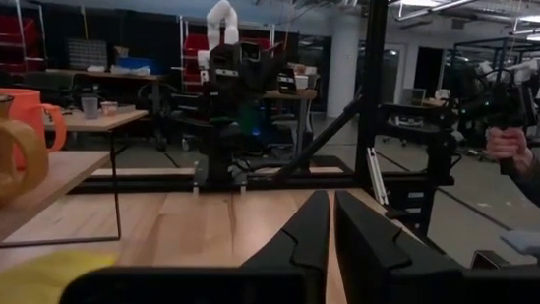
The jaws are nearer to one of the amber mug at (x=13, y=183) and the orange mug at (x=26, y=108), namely the amber mug.
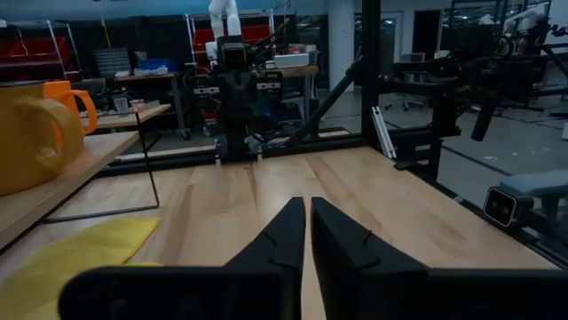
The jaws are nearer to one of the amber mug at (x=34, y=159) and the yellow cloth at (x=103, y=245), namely the amber mug.
